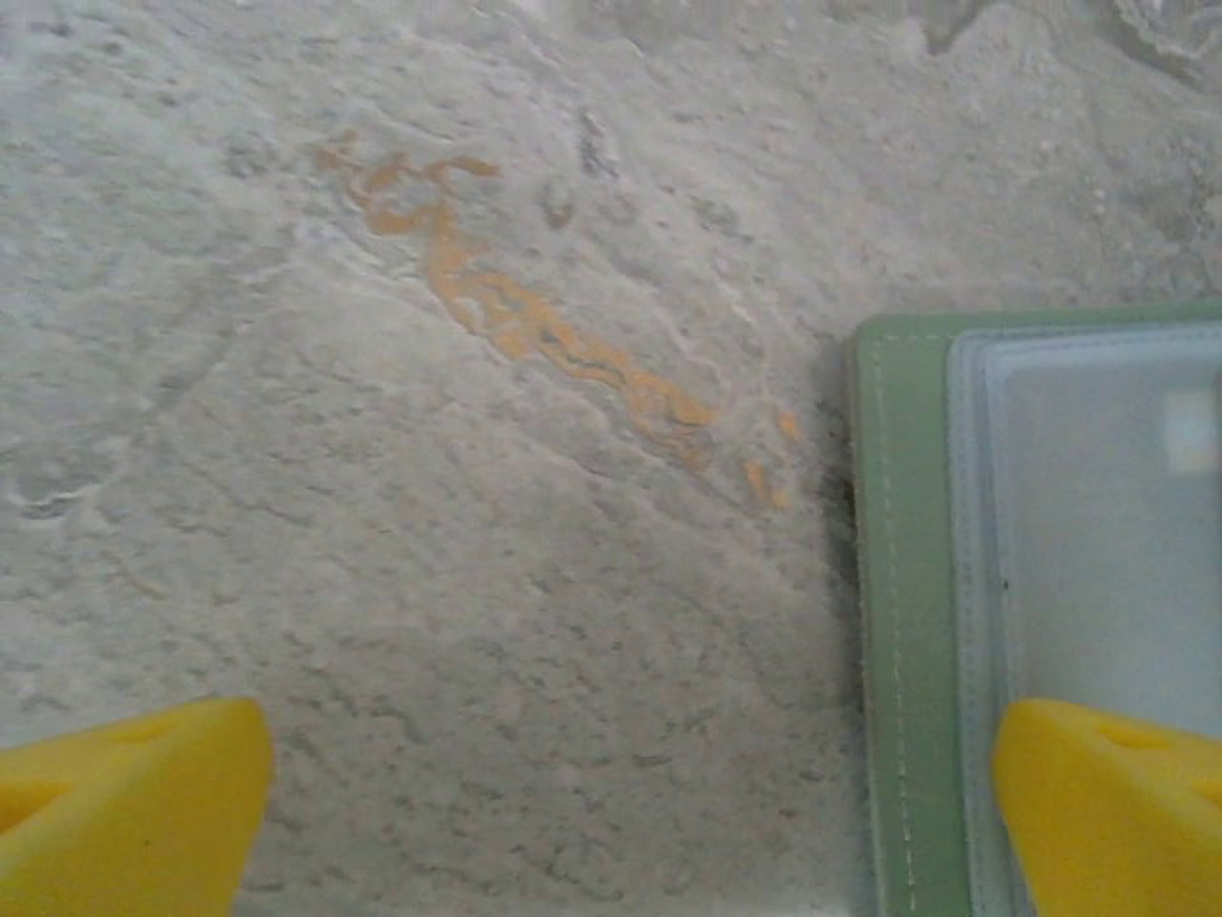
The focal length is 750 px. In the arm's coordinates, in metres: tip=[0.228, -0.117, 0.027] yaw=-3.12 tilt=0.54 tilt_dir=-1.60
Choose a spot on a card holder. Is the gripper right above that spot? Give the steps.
Card holder: pixel (917, 631)
Spot straight below the gripper: (627, 711)
Offset right in the image: about 0.038 m
Offset up in the image: about 0.013 m
Image right, in the arm's axes = (cos(yaw), sin(yaw)) = (cos(-3.12), sin(-3.12)) = (-1.000, -0.022)
Image up, in the arm's axes = (-sin(yaw), cos(yaw)) = (0.022, -1.000)
Move = offset right * image right + offset up * image up = 0.038 * (-1.000, -0.022) + 0.013 * (0.022, -1.000) = (-0.038, -0.014) m
Target = tip + move = (0.228, -0.117) + (-0.038, -0.014) = (0.190, -0.131) m
Distance to move = sqrt((-0.038)^2 + (-0.014)^2) = 0.040 m
Lined up (within 0.02 m)? 0.040 >= 0.02, so no
